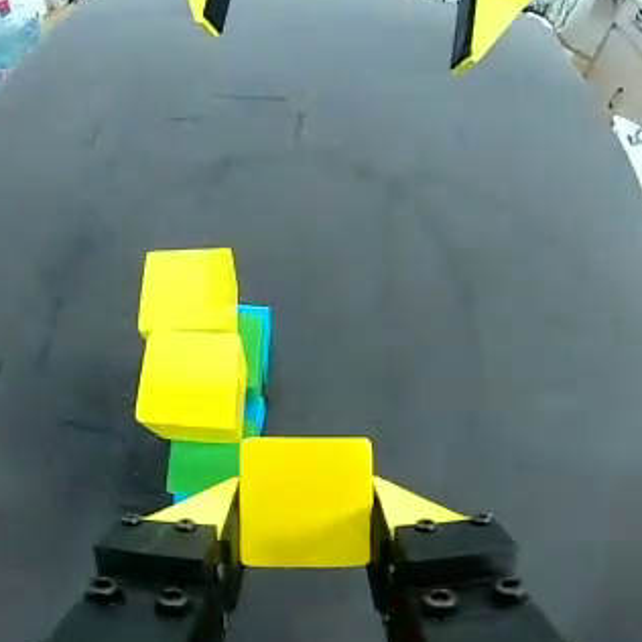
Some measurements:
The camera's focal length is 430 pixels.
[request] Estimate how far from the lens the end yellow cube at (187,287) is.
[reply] ~139 mm
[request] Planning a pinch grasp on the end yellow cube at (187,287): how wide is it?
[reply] ~33 mm
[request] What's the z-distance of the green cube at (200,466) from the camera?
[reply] ~140 mm
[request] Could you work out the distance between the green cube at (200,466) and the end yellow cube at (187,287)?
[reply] ~62 mm
